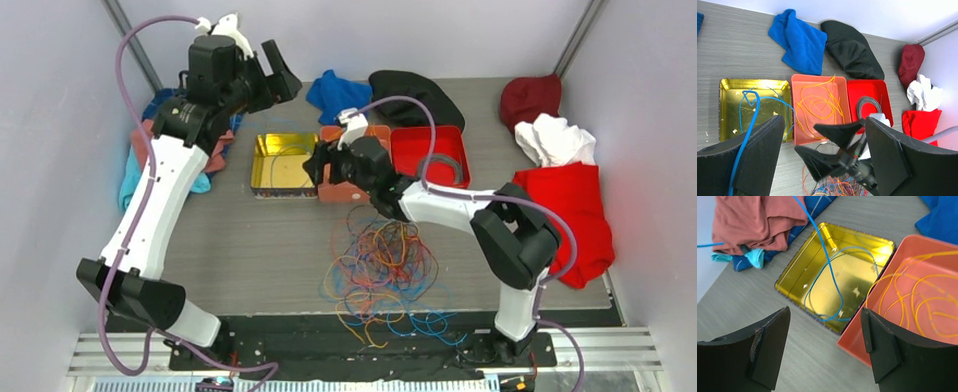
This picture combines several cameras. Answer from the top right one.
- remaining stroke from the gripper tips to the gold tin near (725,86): 208 millimeters
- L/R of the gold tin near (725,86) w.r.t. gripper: Left
